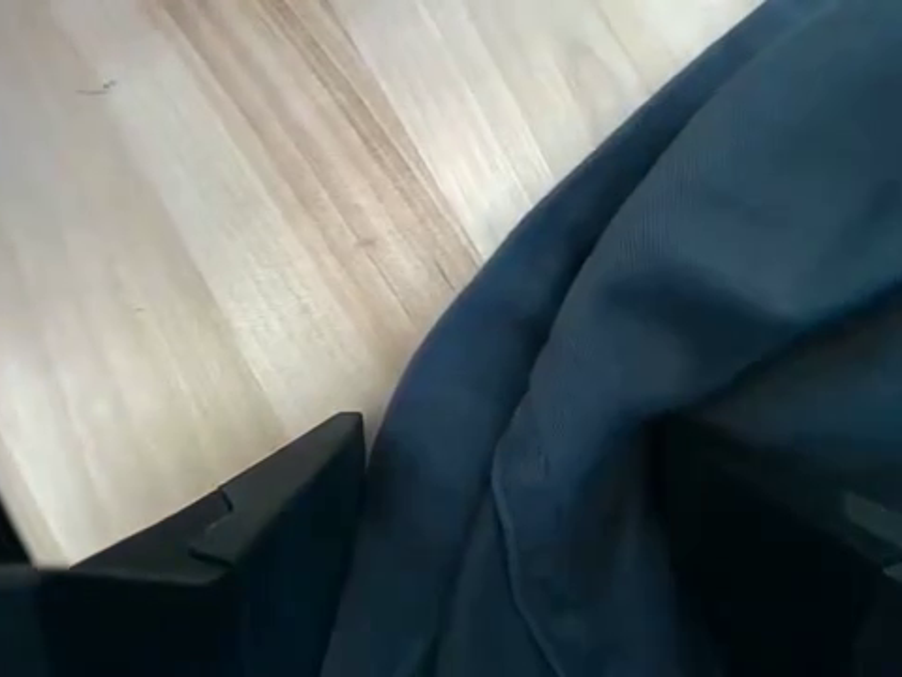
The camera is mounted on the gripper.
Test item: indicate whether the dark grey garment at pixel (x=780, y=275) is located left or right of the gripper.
right
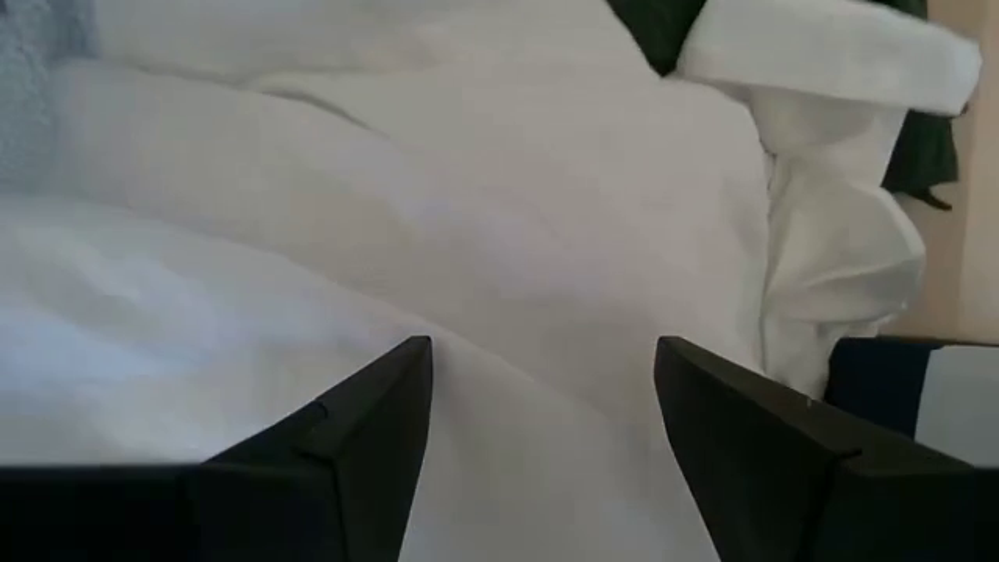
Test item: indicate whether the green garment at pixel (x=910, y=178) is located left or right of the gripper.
right
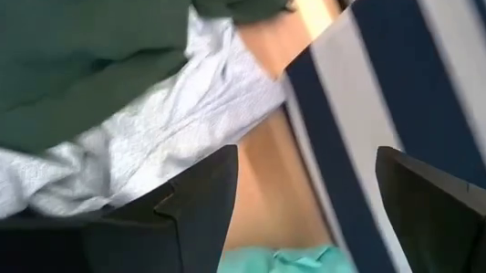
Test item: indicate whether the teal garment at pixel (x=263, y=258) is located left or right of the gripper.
left
